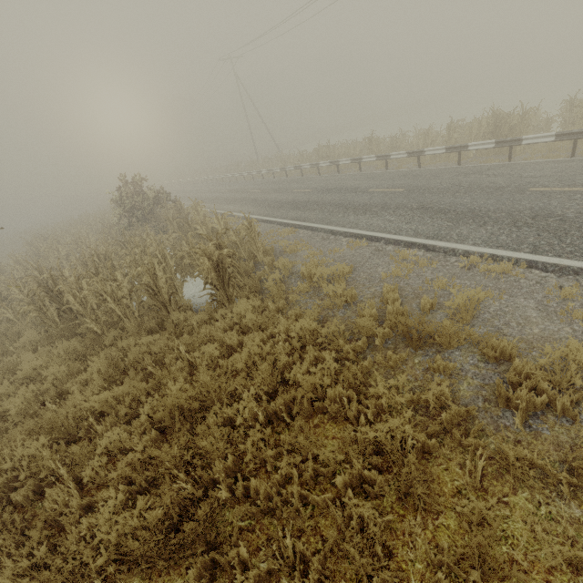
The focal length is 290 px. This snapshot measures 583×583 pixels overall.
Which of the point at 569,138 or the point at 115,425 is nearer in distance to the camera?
the point at 115,425

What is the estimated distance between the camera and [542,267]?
5395mm

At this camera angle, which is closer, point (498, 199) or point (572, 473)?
point (572, 473)

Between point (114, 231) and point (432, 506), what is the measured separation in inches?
699

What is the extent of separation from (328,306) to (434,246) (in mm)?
3140

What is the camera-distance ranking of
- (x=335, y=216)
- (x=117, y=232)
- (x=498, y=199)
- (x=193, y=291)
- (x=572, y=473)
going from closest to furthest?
(x=572, y=473) < (x=498, y=199) < (x=193, y=291) < (x=335, y=216) < (x=117, y=232)

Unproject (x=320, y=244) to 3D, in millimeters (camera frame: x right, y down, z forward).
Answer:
(937, -1531, 9516)

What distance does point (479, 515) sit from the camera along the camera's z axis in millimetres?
2662

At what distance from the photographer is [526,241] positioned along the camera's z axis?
607 cm

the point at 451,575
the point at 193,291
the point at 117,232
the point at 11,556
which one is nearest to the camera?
the point at 451,575

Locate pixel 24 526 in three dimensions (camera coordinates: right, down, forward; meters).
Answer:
(-3.41, 3.00, 3.71)

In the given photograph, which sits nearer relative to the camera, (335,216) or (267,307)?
(267,307)

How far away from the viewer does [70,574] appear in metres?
3.02

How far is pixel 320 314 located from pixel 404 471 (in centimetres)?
358

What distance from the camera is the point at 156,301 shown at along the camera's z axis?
23.2 feet

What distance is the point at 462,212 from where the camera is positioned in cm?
808

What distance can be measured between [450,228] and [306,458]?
261 inches

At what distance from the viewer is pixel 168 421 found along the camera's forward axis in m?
4.55

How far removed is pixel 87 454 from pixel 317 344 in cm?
402

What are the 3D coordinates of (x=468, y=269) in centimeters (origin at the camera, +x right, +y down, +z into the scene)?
(370, -47, 609)

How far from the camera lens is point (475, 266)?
20.0ft

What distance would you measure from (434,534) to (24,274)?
1726cm
